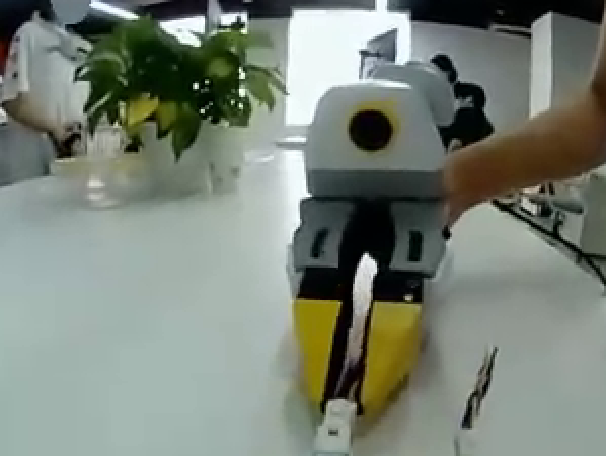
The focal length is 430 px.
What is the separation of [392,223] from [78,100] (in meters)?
1.428

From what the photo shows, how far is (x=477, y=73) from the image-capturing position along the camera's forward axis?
16.017 feet

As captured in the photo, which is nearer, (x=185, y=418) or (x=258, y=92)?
(x=185, y=418)

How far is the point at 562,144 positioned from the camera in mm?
311

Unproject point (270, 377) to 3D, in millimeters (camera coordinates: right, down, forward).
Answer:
(-16, 71, 193)

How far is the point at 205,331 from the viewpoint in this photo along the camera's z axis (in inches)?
9.33

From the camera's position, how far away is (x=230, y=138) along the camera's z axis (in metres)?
0.706

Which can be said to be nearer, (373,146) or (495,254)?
(373,146)

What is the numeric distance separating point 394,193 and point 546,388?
13.5cm

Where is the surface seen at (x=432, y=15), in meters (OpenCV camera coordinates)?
(1.619, -2.807, 4.868)

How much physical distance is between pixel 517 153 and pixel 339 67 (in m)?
5.133

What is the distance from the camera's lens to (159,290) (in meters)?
0.295

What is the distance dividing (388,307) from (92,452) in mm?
140

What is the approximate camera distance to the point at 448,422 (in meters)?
0.158

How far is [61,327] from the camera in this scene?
0.231 meters

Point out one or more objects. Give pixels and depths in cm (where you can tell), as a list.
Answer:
- white JST connector (335, 442): 12.6 cm
- spare cable (475, 398)
- potted plant (173, 90): 63.1 cm

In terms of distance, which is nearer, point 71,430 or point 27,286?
point 71,430

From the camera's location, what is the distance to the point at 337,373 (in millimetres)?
173
